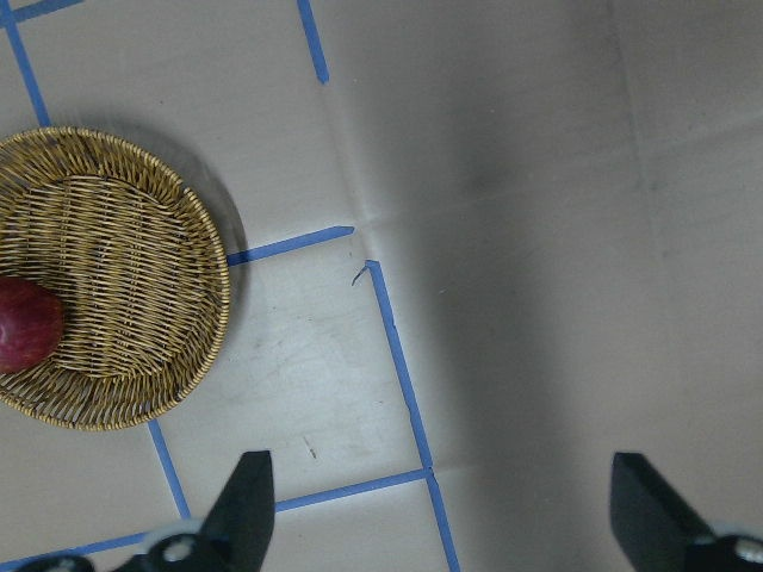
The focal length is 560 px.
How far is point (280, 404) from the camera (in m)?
0.516
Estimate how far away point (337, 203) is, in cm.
47.4
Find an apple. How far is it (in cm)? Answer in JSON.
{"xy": [30, 309], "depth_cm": 44.6}
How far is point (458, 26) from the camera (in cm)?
44.1
